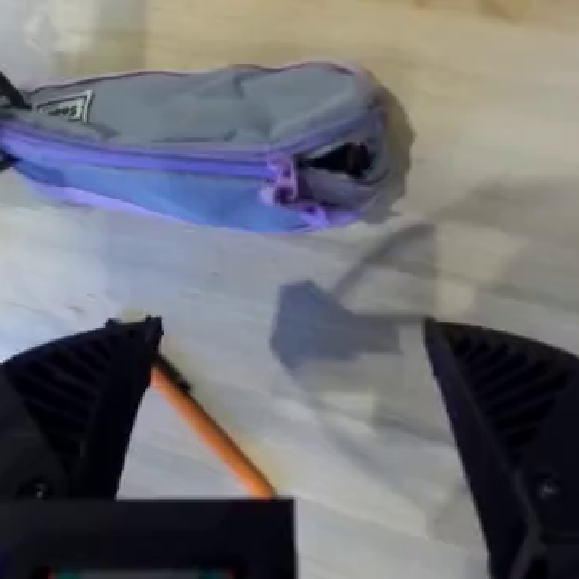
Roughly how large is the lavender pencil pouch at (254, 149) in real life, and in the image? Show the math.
True size ≈ 17.3 cm
Opposite edges: (18, 160), (385, 143)
Size in the image = √((385 − 18)² + (160 − 143)²) = 367 px
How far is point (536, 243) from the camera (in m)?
0.304
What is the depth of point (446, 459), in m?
0.326
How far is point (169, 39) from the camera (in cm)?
34.4
